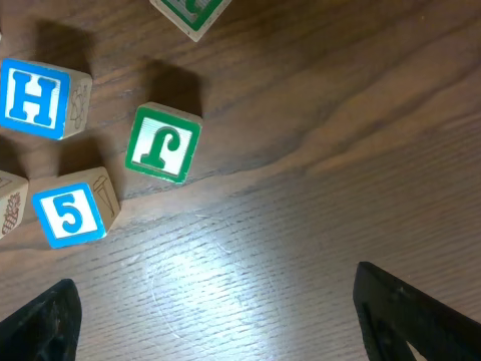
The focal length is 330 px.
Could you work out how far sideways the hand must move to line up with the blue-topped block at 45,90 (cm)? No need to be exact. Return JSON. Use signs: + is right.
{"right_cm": -7}

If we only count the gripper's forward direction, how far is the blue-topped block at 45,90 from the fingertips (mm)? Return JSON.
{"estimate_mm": 72}

